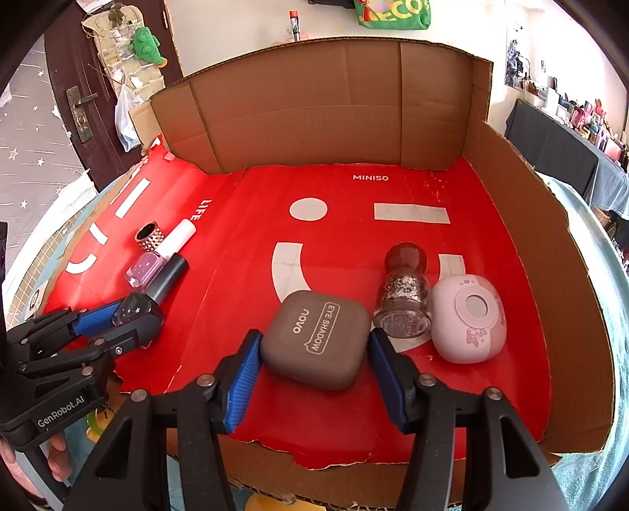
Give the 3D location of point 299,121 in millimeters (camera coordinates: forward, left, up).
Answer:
(206, 16, 151)

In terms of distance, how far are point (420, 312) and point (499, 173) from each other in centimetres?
13.0

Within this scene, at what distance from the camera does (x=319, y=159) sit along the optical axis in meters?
0.24

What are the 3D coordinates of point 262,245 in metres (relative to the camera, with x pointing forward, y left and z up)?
(0.179, 0.040, 0.021)

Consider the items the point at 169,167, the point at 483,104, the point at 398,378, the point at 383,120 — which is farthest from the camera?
the point at 169,167

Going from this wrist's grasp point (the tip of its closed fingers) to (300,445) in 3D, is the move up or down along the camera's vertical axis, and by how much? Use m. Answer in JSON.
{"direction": "down", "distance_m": 0.047}

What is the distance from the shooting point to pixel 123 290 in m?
0.17

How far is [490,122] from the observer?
13.5cm

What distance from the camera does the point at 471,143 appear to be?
16.8 cm

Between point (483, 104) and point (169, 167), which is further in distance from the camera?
point (169, 167)

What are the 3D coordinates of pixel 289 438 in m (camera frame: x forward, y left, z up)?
(0.097, 0.013, -0.081)

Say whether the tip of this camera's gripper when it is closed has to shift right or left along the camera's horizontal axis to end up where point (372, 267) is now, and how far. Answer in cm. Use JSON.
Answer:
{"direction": "right", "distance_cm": 3.7}

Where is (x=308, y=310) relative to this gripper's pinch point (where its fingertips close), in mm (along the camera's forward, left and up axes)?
(-11, 5, 18)

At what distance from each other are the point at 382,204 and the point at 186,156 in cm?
24.6

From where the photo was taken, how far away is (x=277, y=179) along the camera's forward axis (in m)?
0.23

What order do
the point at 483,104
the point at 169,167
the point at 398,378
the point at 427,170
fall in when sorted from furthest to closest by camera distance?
the point at 169,167
the point at 427,170
the point at 483,104
the point at 398,378

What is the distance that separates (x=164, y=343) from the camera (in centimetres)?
13.7

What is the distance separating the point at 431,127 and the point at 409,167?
0.167 ft

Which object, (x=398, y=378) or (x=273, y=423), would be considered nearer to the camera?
(x=398, y=378)

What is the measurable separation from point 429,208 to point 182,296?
0.21 meters

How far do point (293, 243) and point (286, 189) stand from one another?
0.245 feet

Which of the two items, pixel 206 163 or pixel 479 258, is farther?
pixel 206 163

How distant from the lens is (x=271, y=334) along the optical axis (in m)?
0.11

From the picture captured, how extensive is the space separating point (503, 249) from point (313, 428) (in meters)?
0.16

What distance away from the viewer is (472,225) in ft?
0.53

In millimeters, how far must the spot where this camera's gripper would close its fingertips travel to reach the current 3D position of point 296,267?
54

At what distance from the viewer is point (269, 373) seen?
0.397ft
